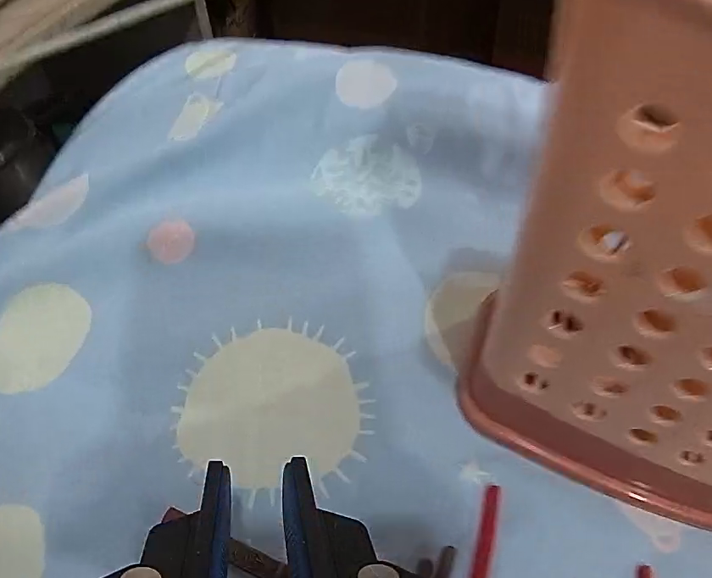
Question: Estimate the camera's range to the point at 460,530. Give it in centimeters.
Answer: About 14.7 cm

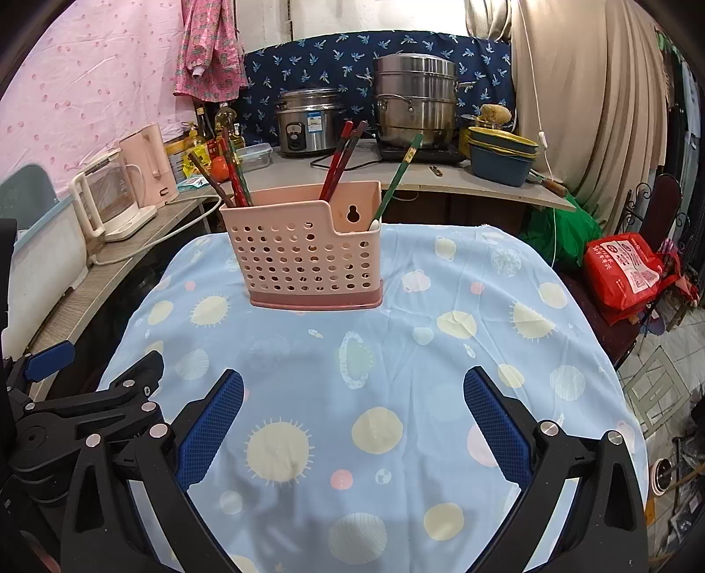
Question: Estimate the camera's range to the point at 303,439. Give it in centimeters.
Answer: About 22.6 cm

